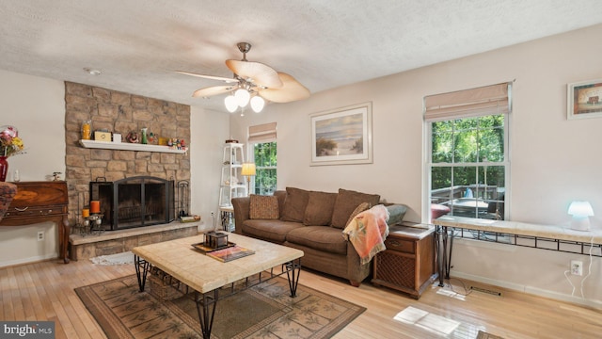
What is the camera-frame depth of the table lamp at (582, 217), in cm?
229.5
